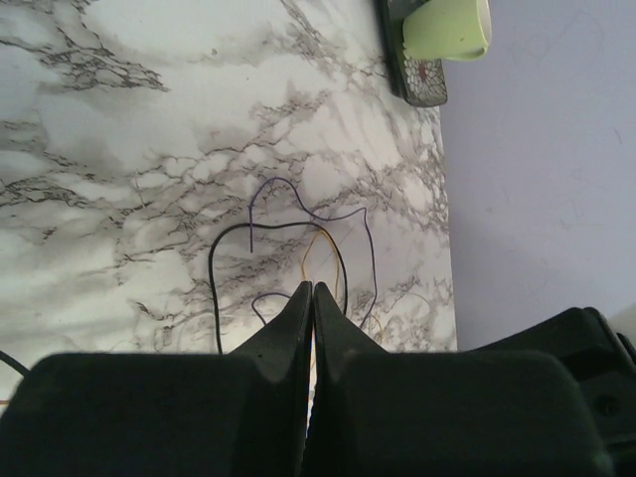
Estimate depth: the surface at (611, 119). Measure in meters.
0.621

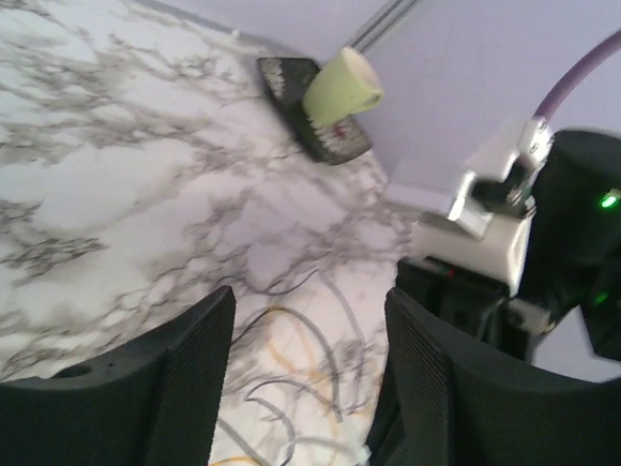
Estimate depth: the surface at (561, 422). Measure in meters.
0.047

